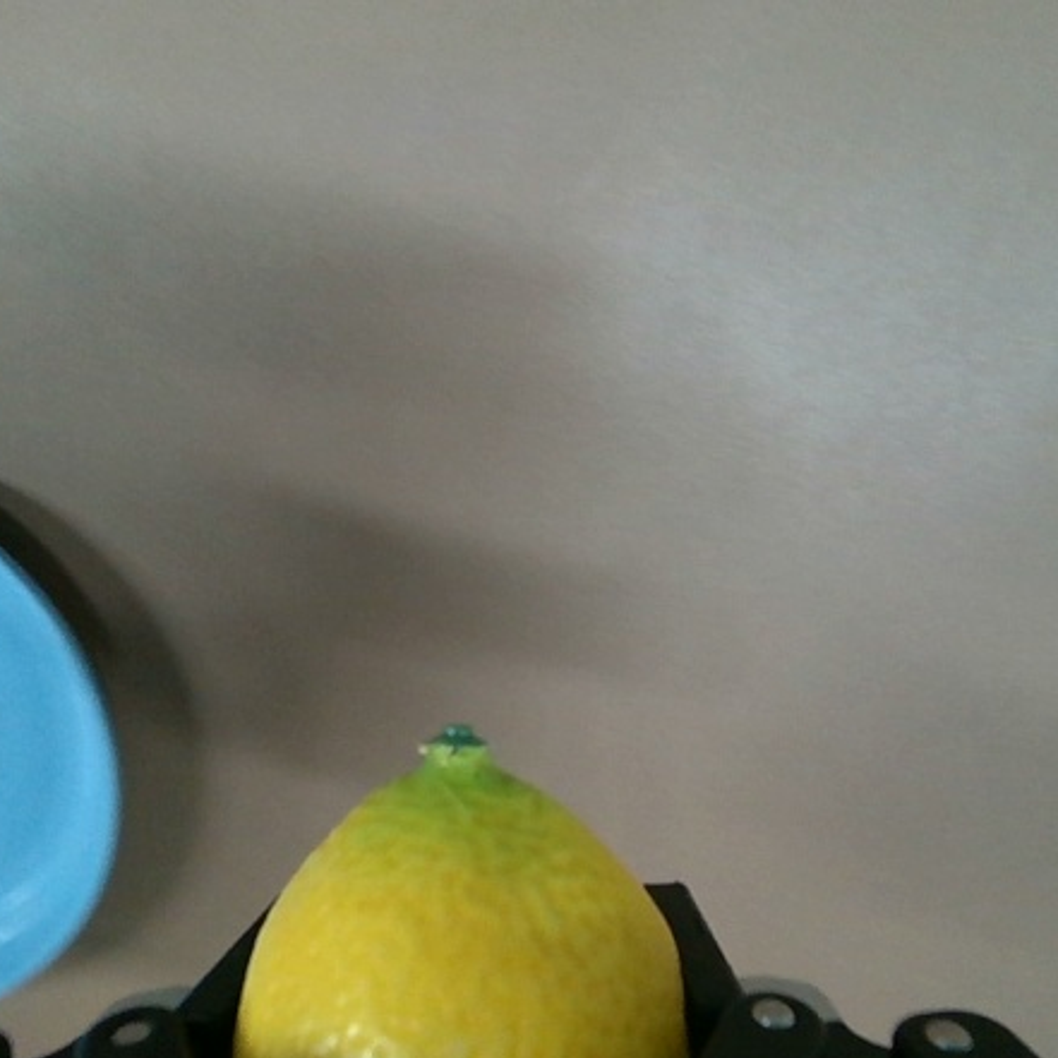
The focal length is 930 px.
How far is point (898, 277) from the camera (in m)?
0.256
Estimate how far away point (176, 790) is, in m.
0.310
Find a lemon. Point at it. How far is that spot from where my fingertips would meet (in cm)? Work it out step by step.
Where the fingertips would meet: at (484, 917), depth ≈ 16.4 cm
Lemon: at (461, 984), depth ≈ 9.6 cm
Forward = object depth − fingertip depth = 9.6 − 16.4 = -6.8 cm
Right of the fingertips ≈ 0.2 cm
Down from the fingertips ≈ -1.8 cm
Distance = √(forward² + right² + down²) = √((-6.8)² + 0.2² + (-1.8)²) = 7.0 cm
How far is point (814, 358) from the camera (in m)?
0.263
